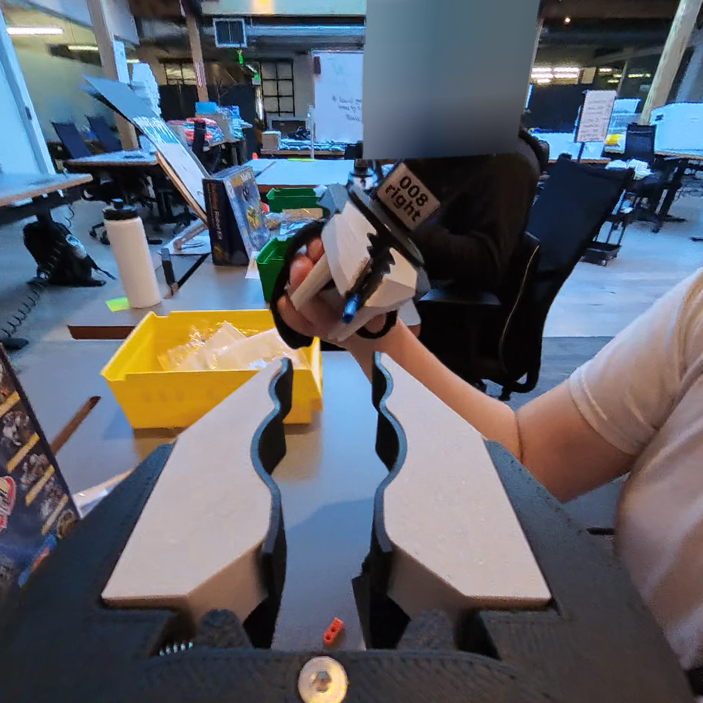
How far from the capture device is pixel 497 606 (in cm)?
5.9

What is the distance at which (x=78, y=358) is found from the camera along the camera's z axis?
76.4 cm

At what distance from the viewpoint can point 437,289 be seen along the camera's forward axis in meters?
1.160

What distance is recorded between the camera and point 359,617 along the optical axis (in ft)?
1.170

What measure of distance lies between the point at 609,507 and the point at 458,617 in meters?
0.683

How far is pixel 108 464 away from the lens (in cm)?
52.0

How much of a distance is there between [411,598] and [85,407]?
27.97 inches

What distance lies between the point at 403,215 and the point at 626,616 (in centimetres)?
29.7

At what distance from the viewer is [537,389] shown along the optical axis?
1.991 m

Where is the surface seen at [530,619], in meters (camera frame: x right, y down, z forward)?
(0.026, 0.040, 0.058)

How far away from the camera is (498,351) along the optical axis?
4.219 ft

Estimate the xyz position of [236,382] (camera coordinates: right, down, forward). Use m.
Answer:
(-0.158, 0.047, 0.555)

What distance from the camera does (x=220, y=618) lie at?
5.5cm

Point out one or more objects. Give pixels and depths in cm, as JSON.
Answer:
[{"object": "table", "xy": [322, 501], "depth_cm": 47.7}]
